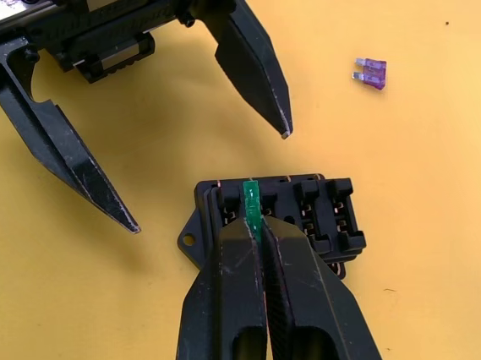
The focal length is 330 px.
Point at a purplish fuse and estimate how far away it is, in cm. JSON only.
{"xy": [369, 71], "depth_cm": 18.4}
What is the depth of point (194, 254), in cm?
13.7
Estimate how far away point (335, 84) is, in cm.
17.8
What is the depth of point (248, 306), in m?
0.061
